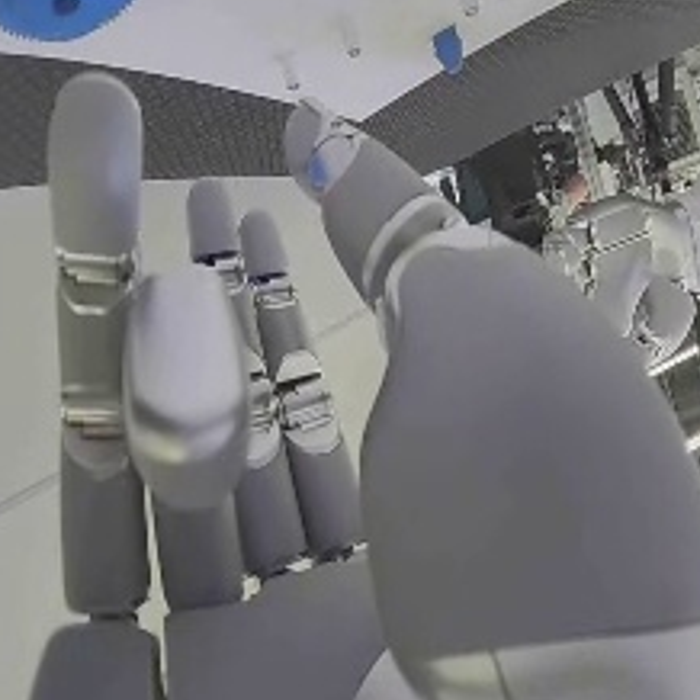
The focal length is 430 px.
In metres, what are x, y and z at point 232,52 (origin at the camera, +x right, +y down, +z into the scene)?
(-0.070, -0.135, 0.223)

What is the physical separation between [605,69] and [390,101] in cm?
34.2

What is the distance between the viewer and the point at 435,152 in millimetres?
631

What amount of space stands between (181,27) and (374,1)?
0.111 m

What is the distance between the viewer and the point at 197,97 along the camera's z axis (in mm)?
262

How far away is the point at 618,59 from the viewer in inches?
17.57

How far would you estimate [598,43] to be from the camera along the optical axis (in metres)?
0.383

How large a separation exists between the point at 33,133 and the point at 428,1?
25.2 centimetres

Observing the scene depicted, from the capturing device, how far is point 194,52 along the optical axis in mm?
209

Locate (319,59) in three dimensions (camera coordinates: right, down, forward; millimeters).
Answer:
(-22, -155, 265)

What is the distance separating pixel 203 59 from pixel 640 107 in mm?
838

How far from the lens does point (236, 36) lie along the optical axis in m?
0.209

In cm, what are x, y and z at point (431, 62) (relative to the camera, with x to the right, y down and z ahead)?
(6.6, -18.9, 32.2)

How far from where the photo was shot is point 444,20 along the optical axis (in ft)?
0.869

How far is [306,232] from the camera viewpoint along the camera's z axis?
1.390 meters

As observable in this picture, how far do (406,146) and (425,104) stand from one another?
123 mm

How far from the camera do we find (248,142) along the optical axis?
0.372 metres
